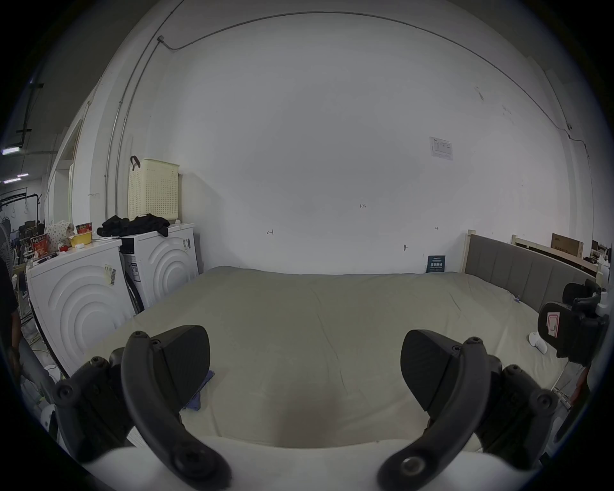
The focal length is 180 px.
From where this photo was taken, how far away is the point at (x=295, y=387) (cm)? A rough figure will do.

37 centimeters

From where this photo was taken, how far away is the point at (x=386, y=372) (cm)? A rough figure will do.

40 centimeters

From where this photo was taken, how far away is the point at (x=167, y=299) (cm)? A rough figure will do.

73 centimeters

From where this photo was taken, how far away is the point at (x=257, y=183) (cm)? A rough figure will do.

121 centimeters

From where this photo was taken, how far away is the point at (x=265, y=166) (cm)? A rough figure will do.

118 centimeters

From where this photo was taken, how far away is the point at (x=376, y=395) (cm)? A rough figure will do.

33 centimeters

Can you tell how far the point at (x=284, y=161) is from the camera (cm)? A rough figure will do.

116 centimeters

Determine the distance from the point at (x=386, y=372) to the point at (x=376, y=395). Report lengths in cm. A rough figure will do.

9 centimeters

